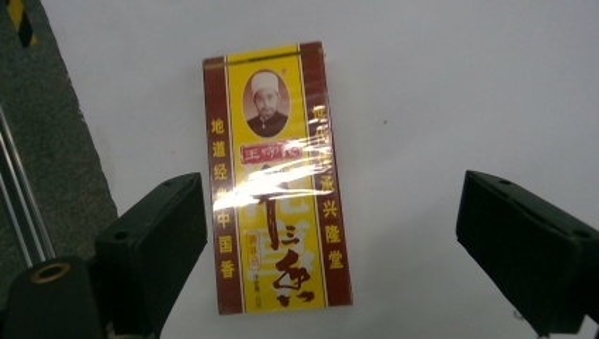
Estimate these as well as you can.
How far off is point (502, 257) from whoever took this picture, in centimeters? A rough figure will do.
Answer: 8
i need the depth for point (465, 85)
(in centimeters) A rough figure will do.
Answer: 16
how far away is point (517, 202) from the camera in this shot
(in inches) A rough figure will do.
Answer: 3
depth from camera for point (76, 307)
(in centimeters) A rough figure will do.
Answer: 5
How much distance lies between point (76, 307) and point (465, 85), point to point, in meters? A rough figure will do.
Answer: 0.18
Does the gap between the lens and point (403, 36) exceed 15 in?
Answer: No.
